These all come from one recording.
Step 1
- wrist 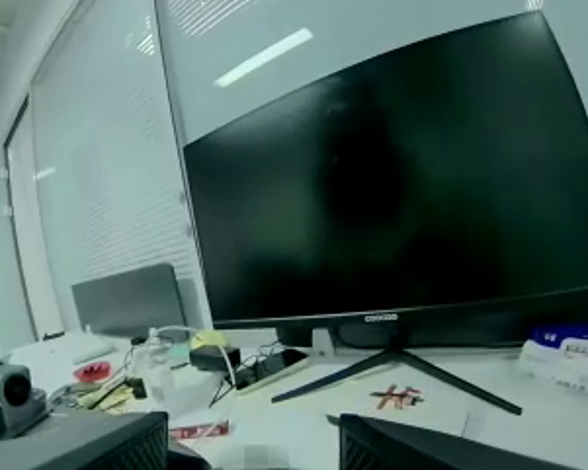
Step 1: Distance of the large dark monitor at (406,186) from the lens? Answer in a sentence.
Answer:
Measured from the camera, the large dark monitor at (406,186) is 372mm away.
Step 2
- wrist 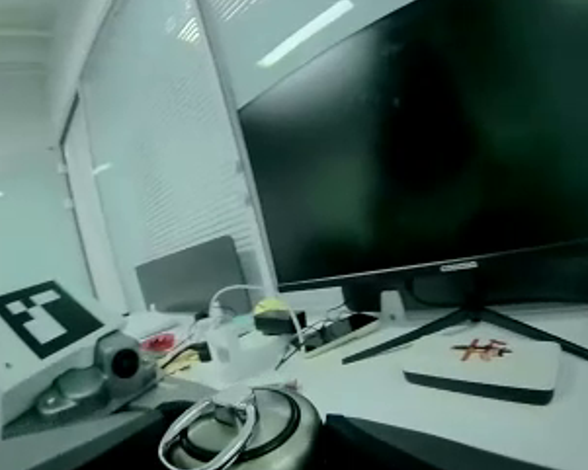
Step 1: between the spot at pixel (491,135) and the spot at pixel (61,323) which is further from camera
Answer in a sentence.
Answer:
Of the pair the spot at pixel (491,135) and the spot at pixel (61,323), the one farther out is the spot at pixel (61,323).
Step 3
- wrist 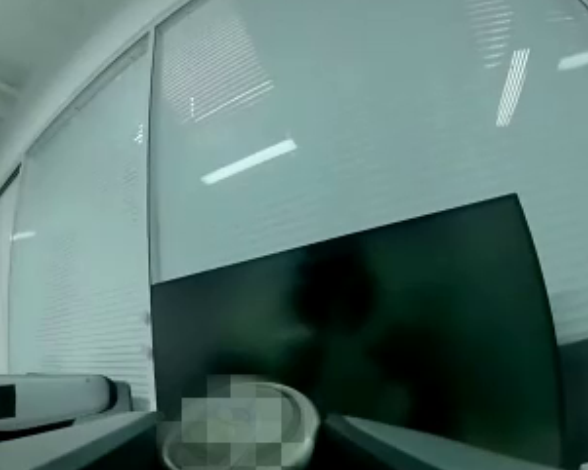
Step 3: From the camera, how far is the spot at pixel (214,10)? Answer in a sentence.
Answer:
The depth of the spot at pixel (214,10) is 922mm.
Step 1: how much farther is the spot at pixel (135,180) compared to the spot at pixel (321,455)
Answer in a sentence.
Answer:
Depth-wise, the spot at pixel (135,180) exceeds the spot at pixel (321,455) by 587mm.
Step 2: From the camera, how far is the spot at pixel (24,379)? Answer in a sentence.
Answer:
The depth of the spot at pixel (24,379) is 87mm.
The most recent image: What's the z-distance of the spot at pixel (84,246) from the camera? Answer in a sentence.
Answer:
The spot at pixel (84,246) appears at a camera distance of 886mm.
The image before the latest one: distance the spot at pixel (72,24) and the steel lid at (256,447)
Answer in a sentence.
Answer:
As the crow flies, the spot at pixel (72,24) to the steel lid at (256,447) is 2563mm.
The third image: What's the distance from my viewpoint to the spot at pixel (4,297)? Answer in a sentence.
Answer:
Along the camera's viewing axis, the spot at pixel (4,297) is 1157mm out.
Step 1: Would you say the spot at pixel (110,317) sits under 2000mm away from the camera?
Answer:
Yes.
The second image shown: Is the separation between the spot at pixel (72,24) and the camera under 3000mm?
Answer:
Yes.
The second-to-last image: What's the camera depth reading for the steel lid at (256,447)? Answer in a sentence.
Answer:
The camera is separated from the steel lid at (256,447) by 71mm.
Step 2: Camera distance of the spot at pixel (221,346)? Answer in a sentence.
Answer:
The z-distance from the camera to the spot at pixel (221,346) is 402mm.
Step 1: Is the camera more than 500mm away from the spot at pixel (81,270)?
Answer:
Yes.
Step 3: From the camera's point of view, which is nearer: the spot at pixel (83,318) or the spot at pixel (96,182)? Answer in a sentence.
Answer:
Measured from the camera, the closer of the spot at pixel (83,318) and the spot at pixel (96,182) is the spot at pixel (83,318).
